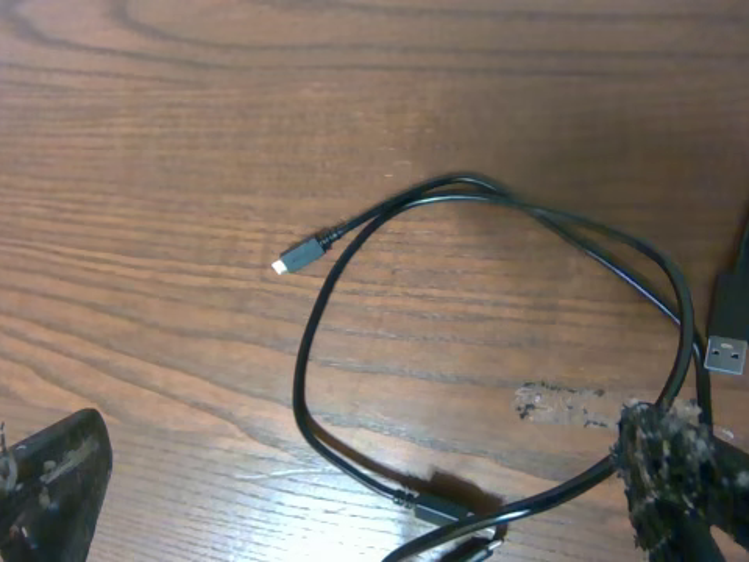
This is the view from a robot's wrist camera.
Input: So is the USB plug @ (735, 313) left of the fingers, or right of them?
Output: Right.
Input: What is the depth gap between the gripper fingertips and the USB plug @ (735, 313), along the approach direction only (mm)?
Output: 99 millimetres.
